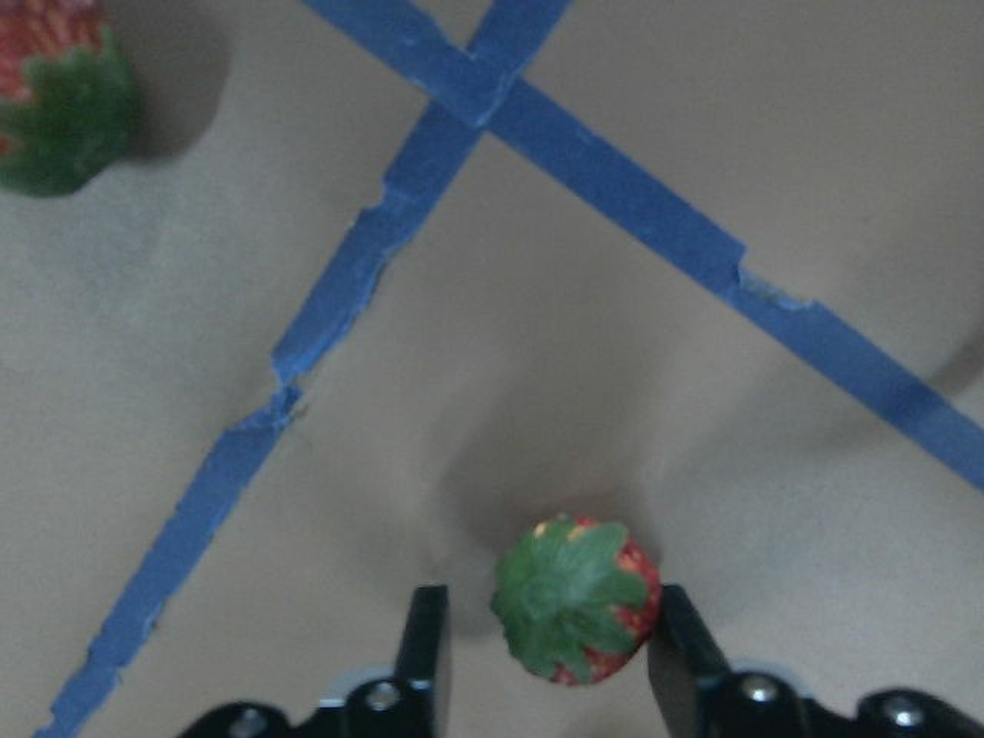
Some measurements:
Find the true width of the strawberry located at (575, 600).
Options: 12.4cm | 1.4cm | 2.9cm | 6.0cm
2.9cm
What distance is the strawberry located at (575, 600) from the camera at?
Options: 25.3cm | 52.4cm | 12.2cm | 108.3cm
12.2cm
